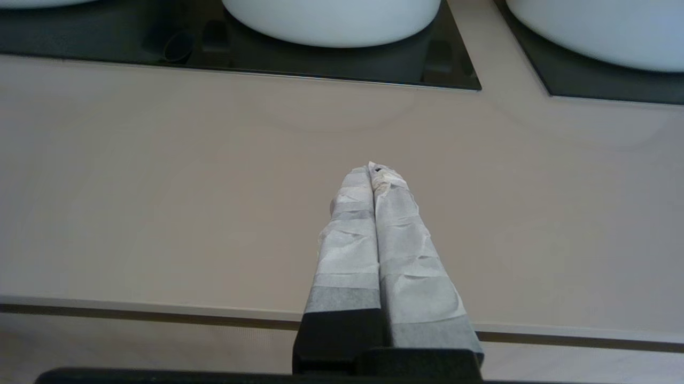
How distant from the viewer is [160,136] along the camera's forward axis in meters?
0.291

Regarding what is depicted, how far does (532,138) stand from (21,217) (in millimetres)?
409

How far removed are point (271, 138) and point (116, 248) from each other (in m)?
0.140

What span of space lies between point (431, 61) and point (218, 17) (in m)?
0.269

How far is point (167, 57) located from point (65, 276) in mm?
255

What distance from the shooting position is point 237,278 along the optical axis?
21.1 cm

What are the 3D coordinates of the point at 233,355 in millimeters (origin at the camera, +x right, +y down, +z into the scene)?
(-66, 97, 205)

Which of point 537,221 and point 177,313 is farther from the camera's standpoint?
point 537,221

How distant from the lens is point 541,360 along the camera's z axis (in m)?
0.202

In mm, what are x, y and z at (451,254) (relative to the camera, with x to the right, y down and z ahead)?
(73, 41, 234)

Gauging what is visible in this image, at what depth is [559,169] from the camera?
290 millimetres

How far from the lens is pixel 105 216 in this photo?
23.9cm

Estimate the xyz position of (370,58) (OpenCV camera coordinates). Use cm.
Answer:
(2.8, -15.2, 38.3)

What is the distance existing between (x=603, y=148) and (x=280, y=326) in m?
0.318

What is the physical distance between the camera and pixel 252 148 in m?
0.289

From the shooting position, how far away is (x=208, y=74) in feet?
1.152

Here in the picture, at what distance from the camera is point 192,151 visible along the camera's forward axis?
0.282 m

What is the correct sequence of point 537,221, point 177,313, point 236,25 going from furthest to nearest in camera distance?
point 236,25, point 537,221, point 177,313

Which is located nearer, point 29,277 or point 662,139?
point 29,277

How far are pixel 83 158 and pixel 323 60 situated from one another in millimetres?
245

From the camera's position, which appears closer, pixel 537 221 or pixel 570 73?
pixel 537 221

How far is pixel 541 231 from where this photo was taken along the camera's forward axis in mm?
248

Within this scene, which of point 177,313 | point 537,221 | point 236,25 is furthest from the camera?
point 236,25
